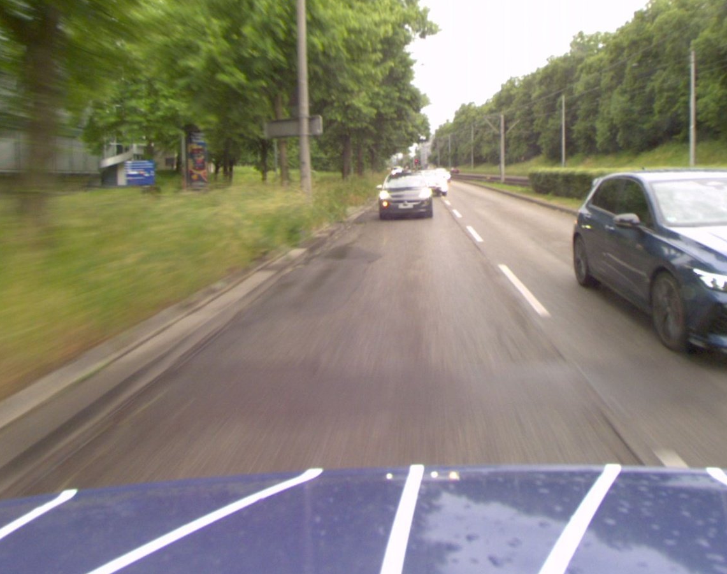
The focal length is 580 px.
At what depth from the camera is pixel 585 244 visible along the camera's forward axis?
665cm

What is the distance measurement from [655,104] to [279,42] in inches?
2085

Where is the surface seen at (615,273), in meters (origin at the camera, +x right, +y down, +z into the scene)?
(2.59, -0.13, 5.78)

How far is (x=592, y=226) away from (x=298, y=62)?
1048 centimetres

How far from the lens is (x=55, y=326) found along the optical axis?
407 centimetres

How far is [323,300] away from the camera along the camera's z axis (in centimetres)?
776

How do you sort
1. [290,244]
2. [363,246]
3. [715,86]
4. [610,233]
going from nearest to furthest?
[610,233]
[290,244]
[363,246]
[715,86]

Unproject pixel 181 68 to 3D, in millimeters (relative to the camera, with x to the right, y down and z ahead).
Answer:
(-4643, -5610, 14680)

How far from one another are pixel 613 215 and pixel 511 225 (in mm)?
8395

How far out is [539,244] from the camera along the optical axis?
35.9 ft

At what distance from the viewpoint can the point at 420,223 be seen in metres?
15.5

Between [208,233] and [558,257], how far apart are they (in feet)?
16.3

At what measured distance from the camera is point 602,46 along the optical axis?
70801 millimetres

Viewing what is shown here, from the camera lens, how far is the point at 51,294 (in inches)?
194

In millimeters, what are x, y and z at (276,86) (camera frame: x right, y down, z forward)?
(-2495, -5816, 16495)

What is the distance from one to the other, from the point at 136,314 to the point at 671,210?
18.7ft

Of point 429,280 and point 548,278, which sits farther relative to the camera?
point 429,280

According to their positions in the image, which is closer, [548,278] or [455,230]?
[548,278]

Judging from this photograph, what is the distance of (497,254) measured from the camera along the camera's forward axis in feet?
33.2

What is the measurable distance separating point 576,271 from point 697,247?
2.10 meters

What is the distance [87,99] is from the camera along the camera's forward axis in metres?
7.15

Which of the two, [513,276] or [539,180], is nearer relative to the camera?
[513,276]

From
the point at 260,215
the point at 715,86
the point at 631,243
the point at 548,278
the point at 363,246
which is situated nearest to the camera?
the point at 631,243
